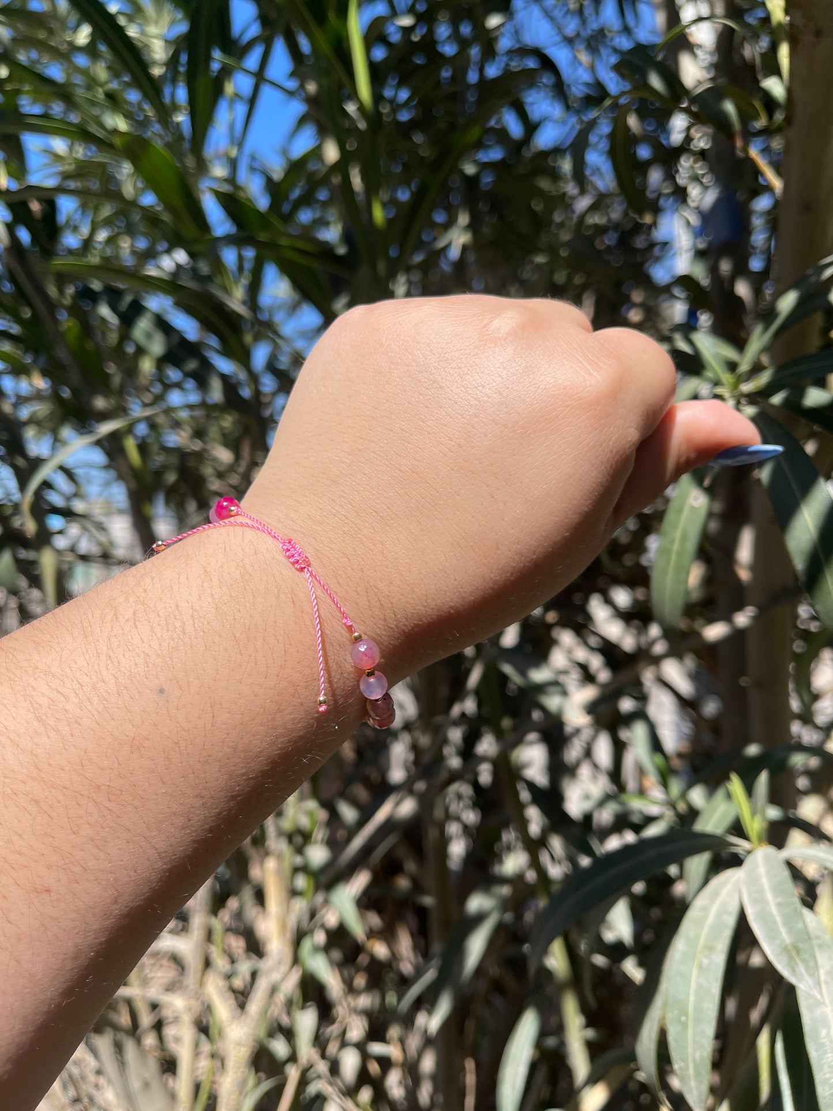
The pink beaded bracelet is at a depth of 210 mm.
